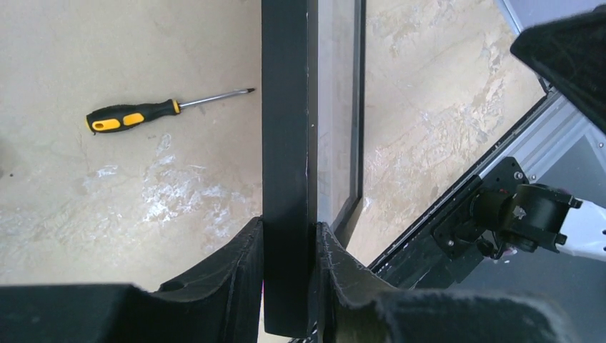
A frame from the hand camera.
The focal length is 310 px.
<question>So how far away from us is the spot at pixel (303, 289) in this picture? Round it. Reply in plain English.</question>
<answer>Looks like 13 centimetres.</answer>
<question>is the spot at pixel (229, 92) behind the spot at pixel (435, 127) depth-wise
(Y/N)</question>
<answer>N.</answer>
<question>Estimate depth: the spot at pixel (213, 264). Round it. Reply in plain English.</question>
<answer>The depth is 9 centimetres.</answer>
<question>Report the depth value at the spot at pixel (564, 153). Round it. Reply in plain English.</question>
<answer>Approximately 56 centimetres.</answer>
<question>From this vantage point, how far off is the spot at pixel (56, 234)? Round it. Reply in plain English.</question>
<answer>Around 37 centimetres.</answer>
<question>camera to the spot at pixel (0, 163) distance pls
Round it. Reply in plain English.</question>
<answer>Estimated at 35 centimetres.</answer>
